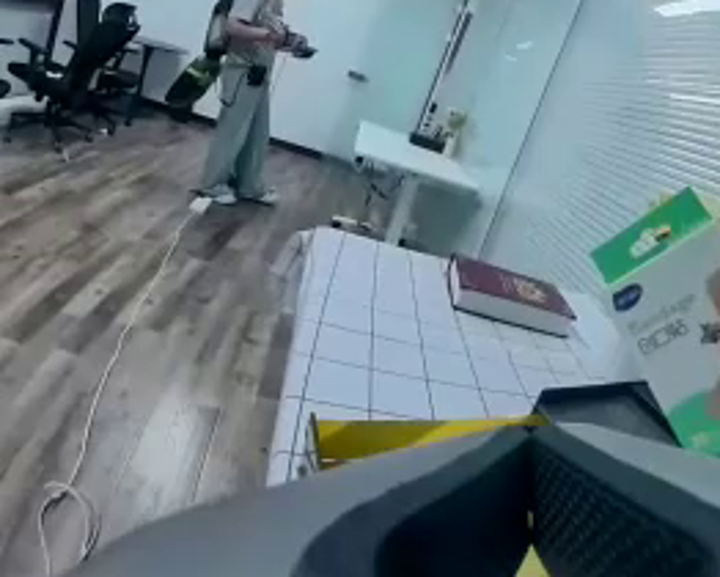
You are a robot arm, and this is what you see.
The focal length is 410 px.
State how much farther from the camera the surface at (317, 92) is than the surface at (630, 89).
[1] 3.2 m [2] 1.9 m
1
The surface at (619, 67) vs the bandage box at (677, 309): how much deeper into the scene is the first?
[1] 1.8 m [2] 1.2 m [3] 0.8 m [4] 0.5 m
3
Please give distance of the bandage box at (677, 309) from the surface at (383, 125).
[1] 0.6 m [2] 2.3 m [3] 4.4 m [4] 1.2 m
3
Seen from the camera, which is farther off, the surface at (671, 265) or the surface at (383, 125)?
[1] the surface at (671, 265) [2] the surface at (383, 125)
2
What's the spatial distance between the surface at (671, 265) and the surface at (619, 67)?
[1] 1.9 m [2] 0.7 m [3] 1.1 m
3
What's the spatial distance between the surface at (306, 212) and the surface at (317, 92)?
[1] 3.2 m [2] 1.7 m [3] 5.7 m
2
